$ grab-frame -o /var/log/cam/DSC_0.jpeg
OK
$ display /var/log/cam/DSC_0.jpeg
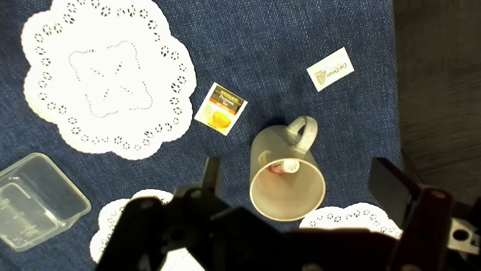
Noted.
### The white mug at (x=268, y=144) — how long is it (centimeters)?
13.5

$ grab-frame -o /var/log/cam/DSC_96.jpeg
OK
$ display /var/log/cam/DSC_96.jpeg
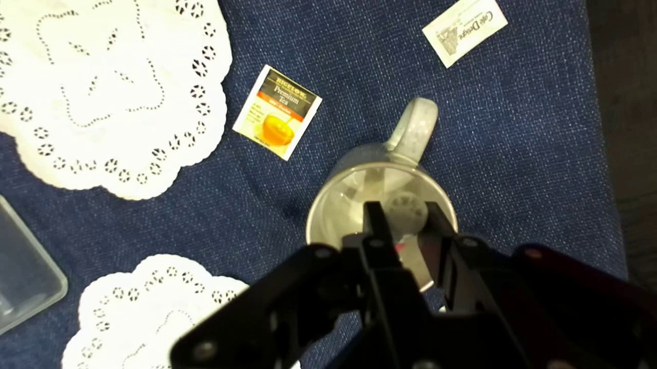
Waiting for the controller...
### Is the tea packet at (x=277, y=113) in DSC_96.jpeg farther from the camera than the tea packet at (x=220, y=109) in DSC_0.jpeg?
no

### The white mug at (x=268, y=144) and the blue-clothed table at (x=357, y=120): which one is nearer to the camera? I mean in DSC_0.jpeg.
white mug

